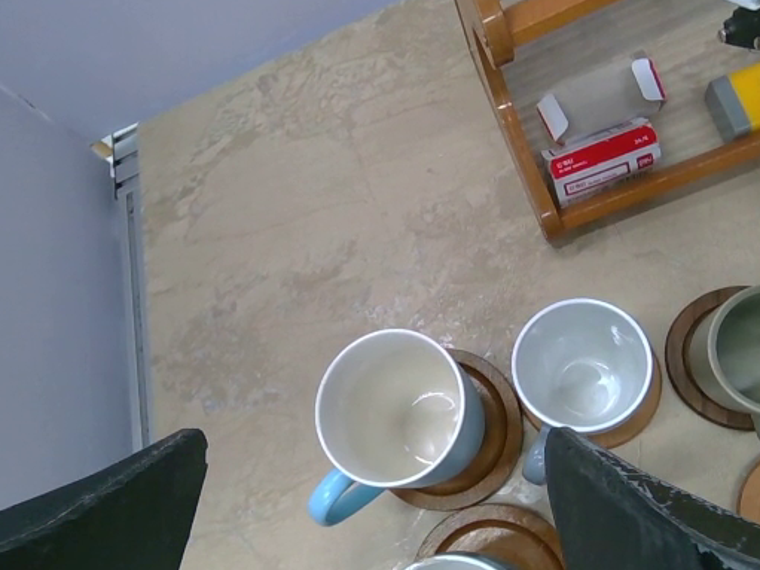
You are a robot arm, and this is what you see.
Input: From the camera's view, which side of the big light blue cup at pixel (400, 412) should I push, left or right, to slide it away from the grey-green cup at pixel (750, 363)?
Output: Right.
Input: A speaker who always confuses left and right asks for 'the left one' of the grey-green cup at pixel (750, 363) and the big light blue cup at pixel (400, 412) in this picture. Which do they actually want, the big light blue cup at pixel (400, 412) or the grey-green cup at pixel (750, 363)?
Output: The grey-green cup.
